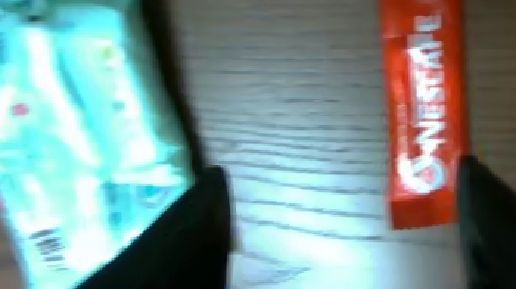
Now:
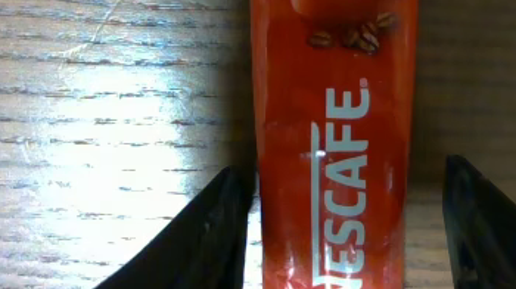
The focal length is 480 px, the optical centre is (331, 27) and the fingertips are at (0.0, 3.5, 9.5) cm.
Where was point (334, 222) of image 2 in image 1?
[425, 87]
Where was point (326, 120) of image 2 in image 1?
[417, 32]
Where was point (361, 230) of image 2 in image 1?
[442, 93]
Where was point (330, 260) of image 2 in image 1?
[423, 111]
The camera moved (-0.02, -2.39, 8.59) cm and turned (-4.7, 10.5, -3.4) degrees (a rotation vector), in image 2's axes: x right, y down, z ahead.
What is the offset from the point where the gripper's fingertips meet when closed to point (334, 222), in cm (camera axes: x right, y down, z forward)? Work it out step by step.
In image 1: (425, 87)
Lens distortion: small
Corrected for the turn = (425, 87) rotated by (4.7, -10.5, 3.4) degrees = (333, 49)
Disparity in y = 49 - 222 = -173 px
Pixels from centre = 49 - 27 = 22 px
Depth = (focal length × move down - pixels from centre × move ahead) / disparity = (480 × (-2.39) - 22 × 8.59) / (-173) = (-1147.2 - 188.98) / (-173) = -1336.18 / (-173) = 7.7 cm
Right of the camera = (x - centre x) × depth / focal length = (334 - 331) × 7.7 / 480 = 0.0 cm
Down from the camera = (y - centre y) × depth / focal length = (222 - 27) × 7.7 / 480 = 3.1 cm
Offset = (right, down, depth) - fingertips = (0.0, 3.1, 7.7) - (0.0, 3.5, 9.5) = (0.0, -0.4, -1.8) cm
Would the fingertips close on that exact spot? maybe
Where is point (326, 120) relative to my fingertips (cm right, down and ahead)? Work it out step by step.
In image 1: (417, 32)
Lens distortion: small
Corrected for the turn = (417, 32) rotated by (4.7, -10.5, 3.4) degrees = (329, -5)
Disparity in y = -5 - 120 = -125 px
Pixels from centre = -5 - 27 = -32 px
Depth = (focal length × move down - pixels from centre × move ahead) / disparity = (480 × (-2.39) - (-32) × 8.59) / (-125) = (-1147.2 - (-274.88)) / (-125) = -872.32 / (-125) = 7.0 cm
Right of the camera = (x - centre x) × depth / focal length = (326 - 331) × 7.0 / 480 = -0.1 cm
Down from the camera = (y - centre y) × depth / focal length = (120 - 27) × 7.0 / 480 = 1.4 cm
Offset = (right, down, depth) - fingertips = (-0.1, 1.4, 7.0) - (0.0, 3.5, 9.5) = (-0.1, -2.1, -2.5) cm
Would the fingertips close on that exact spot? no
